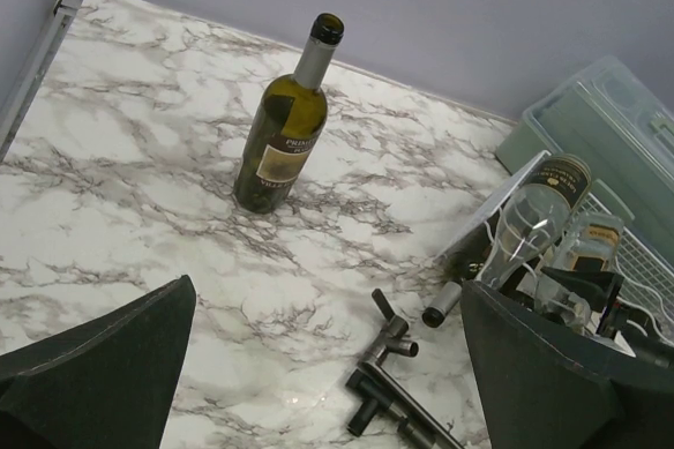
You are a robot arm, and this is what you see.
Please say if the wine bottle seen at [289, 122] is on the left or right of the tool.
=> It's left for the wine bottle seen at [289, 122].
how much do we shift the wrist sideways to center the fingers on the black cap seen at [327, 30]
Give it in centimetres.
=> About 1.1 cm left.
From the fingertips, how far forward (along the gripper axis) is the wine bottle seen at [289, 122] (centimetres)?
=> 31.6 cm ahead.
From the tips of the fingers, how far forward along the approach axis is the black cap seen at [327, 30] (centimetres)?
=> Still 31.6 cm.
